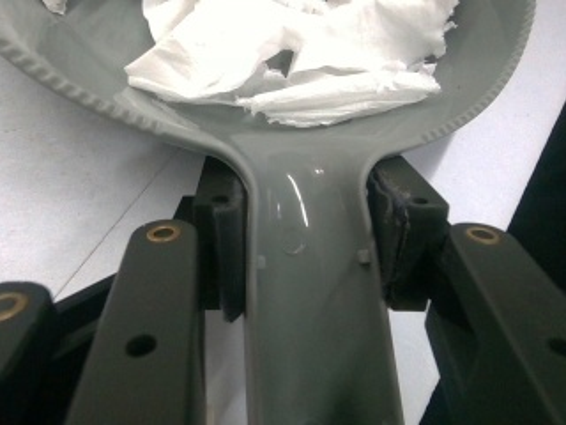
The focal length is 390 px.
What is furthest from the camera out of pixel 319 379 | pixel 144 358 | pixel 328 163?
pixel 328 163

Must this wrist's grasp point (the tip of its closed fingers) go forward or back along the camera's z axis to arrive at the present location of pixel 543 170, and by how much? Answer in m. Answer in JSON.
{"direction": "forward", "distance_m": 0.174}

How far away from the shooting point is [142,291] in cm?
6.2

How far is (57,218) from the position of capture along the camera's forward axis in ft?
0.314

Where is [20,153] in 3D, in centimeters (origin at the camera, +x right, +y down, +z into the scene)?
(-6.7, -1.5, 9.6)

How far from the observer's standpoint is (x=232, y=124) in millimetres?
106

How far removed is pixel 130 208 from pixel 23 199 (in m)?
0.025

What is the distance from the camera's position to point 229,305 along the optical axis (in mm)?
85

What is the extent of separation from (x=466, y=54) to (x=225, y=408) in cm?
12.6

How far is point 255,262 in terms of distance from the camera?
8.6cm

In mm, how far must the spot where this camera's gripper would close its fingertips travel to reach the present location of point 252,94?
31

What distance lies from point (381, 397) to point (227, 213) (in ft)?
0.156

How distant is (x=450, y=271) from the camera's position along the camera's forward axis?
0.076 m

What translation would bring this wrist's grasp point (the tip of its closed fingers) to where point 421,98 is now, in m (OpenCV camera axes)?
(0.039, -0.030, 0.008)

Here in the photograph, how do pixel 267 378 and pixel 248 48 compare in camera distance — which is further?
pixel 248 48

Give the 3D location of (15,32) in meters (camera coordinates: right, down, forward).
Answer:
(-0.057, -0.038, 0.080)

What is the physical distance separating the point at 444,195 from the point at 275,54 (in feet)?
0.243

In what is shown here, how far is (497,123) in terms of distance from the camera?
0.481ft

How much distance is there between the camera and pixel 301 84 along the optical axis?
11.0 centimetres

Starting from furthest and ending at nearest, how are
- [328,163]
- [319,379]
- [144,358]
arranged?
[328,163] → [319,379] → [144,358]

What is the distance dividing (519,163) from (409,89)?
0.065m

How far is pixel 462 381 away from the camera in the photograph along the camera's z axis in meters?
0.070

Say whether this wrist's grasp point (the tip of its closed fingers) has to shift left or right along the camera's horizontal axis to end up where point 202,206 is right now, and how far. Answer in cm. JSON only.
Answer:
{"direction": "left", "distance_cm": 2.0}

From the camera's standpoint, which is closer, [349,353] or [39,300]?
[39,300]

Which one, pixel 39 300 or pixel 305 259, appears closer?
pixel 39 300

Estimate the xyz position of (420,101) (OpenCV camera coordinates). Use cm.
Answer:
(4.1, -3.3, 11.6)
